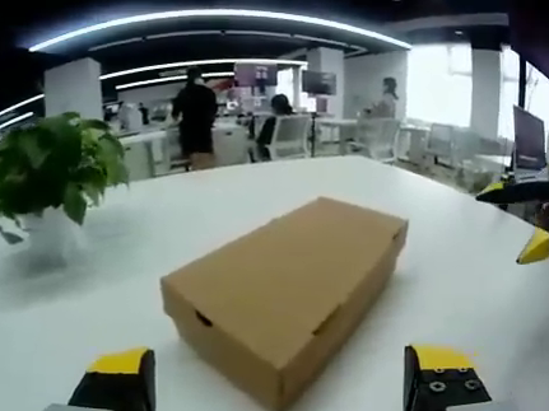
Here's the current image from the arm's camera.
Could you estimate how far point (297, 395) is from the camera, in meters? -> Approximately 0.201 meters.
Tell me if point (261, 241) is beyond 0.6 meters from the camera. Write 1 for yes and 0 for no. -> 0
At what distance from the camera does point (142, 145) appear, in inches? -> The camera is 108.6 inches from point (142, 145).
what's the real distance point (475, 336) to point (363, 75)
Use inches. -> That's roughly 271.7 inches.
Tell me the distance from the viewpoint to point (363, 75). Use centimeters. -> 590.7 centimeters, roughly.
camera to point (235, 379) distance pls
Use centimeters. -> 21.1 centimeters.
